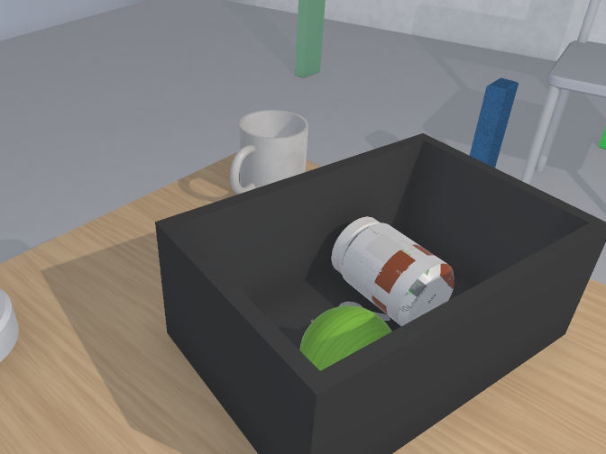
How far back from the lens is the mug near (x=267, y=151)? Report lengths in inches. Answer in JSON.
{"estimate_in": 25.5}

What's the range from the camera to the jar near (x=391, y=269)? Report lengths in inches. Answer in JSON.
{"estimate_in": 19.7}

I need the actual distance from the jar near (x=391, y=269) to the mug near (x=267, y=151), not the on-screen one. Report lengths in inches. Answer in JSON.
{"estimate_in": 8.8}

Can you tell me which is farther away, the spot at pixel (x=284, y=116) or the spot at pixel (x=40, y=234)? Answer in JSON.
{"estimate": "spot at pixel (x=40, y=234)"}

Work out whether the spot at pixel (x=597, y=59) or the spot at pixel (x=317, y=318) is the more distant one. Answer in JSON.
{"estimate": "spot at pixel (x=597, y=59)"}

